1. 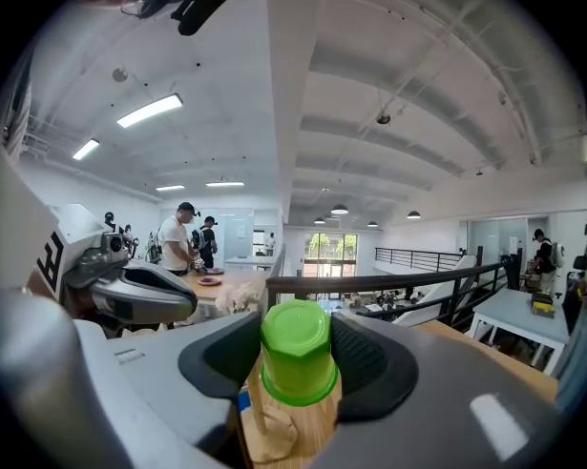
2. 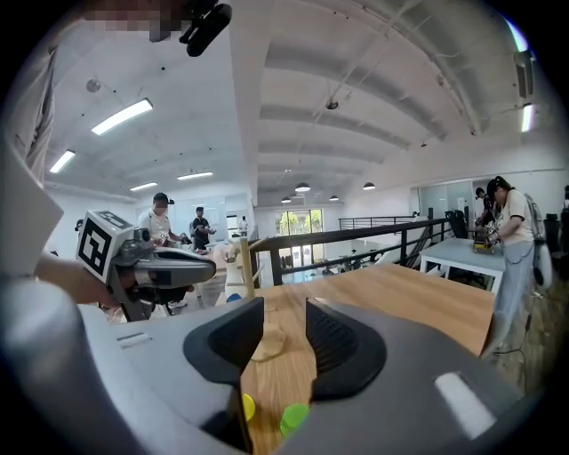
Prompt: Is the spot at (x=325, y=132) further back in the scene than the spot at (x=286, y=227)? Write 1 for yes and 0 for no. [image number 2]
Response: 0

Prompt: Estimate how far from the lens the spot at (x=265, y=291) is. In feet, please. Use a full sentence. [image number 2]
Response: The range from the camera to the spot at (x=265, y=291) is 2.3 ft.

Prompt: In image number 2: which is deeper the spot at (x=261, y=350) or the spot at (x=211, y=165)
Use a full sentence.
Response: Between the spot at (x=261, y=350) and the spot at (x=211, y=165), the more distant from the lens is the spot at (x=211, y=165).

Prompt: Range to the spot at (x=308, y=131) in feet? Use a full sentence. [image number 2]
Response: The camera is separated from the spot at (x=308, y=131) by 11.4 ft.

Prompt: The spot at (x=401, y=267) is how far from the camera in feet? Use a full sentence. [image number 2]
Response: The spot at (x=401, y=267) has a depth from the camera of 2.5 ft.

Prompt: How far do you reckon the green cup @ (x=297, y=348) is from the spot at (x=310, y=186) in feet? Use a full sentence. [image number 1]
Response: The green cup @ (x=297, y=348) and the spot at (x=310, y=186) are 18.8 ft apart.

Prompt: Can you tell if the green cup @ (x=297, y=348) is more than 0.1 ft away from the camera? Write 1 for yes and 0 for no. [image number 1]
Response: 1

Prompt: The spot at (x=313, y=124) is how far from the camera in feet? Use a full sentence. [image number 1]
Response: The estimated depth of the spot at (x=313, y=124) from the camera is 9.1 ft.

